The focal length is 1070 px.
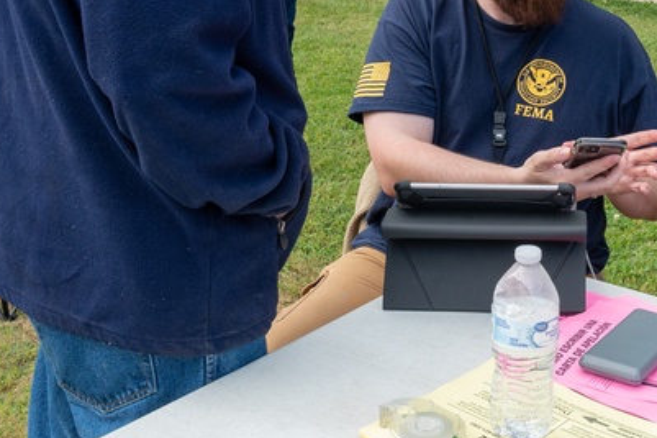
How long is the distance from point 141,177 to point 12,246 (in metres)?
0.25

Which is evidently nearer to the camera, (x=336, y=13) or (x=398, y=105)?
(x=398, y=105)

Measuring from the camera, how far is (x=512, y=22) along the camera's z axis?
253 cm

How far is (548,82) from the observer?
248 cm

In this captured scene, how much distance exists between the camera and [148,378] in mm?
1589

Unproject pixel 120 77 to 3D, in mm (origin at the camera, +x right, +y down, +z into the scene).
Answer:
(-241, -168, 1311)

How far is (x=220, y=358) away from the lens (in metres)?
1.62

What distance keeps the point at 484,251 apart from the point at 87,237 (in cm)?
67

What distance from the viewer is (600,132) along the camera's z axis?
8.11 feet

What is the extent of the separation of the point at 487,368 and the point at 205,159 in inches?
20.8

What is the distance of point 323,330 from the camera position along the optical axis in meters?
1.76

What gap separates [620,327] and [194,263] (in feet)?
2.15

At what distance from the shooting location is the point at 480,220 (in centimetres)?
184

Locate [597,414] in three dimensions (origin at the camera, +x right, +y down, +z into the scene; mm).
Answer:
(362, 264, 1443)

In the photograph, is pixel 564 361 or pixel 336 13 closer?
pixel 564 361

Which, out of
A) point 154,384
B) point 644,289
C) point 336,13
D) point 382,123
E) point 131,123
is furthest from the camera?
point 336,13

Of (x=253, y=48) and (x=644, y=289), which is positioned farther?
(x=644, y=289)

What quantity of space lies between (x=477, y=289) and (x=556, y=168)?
0.41 metres

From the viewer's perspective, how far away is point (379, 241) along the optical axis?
251 centimetres

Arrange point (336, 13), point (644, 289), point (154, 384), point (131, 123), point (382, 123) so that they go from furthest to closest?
point (336, 13)
point (644, 289)
point (382, 123)
point (154, 384)
point (131, 123)

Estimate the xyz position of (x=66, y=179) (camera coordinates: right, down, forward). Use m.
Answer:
(-0.33, -0.06, 1.47)

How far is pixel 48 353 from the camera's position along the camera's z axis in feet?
5.58

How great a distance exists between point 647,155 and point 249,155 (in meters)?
1.00
